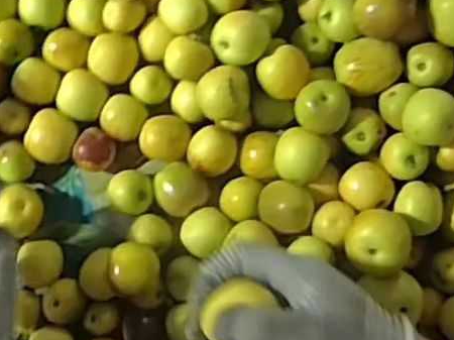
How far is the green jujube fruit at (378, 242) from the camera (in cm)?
42.3
